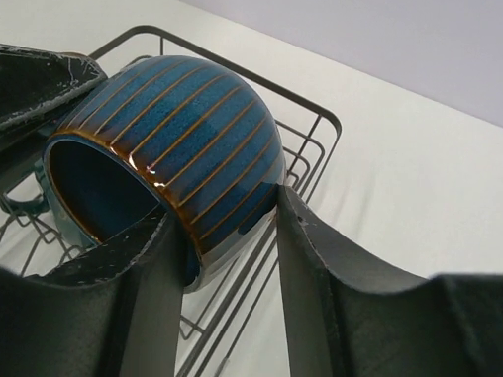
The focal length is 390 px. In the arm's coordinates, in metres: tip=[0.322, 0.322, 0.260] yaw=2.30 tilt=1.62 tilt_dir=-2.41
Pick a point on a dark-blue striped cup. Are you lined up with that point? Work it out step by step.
Dark-blue striped cup: pixel (175, 134)
Where the gripper would land if lowered straight down: (232, 195)
Error right in the picture ≈ -0.022 m
Error up in the picture ≈ -0.005 m, ignoring height (the point only appears above the landing spot because of the viewpoint)
Picture right, in the arm's axes = (cos(yaw), sin(yaw)) = (cos(2.30), sin(2.30)) = (-0.666, 0.746)
Picture up, in the arm's axes = (-sin(yaw), cos(yaw)) = (-0.746, -0.666)
Move = error right * picture right + error up * picture up = -0.022 * (-0.666, 0.746) + (-0.005) * (-0.746, -0.666) = (0.018, -0.013) m
Goal = tip + move = (0.322, 0.322) + (0.018, -0.013) = (0.340, 0.309) m
Length of the move = sqrt(0.018^2 + (-0.013)^2) = 0.022 m
Lined up (within 0.02 m)? 0.022 >= 0.02, so no
